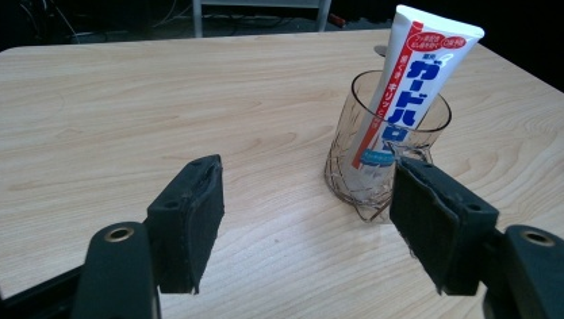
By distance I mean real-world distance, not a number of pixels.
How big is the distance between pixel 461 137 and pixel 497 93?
0.166 metres

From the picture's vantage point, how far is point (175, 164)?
274 millimetres

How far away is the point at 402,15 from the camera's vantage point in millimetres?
191

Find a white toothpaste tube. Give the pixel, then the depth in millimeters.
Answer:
[411,79], 207 millimeters

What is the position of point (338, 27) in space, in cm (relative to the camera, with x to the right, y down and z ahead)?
(43.9, -102.2, 227.1)

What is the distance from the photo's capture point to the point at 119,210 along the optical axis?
0.769 feet

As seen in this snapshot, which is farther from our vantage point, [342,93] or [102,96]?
[342,93]

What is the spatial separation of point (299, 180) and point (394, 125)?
0.112 metres

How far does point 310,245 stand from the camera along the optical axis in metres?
0.240

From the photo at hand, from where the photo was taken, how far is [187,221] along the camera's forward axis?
0.224 feet

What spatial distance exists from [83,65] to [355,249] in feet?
1.233

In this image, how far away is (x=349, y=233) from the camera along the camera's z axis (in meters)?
0.253

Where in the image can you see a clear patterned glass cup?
(382,162)

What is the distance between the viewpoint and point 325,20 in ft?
6.163

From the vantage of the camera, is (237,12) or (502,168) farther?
(237,12)

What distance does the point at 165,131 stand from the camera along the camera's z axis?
0.989 feet

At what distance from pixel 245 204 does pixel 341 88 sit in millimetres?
235

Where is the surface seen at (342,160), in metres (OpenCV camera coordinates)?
(0.052, 0.001, 0.251)

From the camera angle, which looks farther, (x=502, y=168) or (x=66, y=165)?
(x=502, y=168)
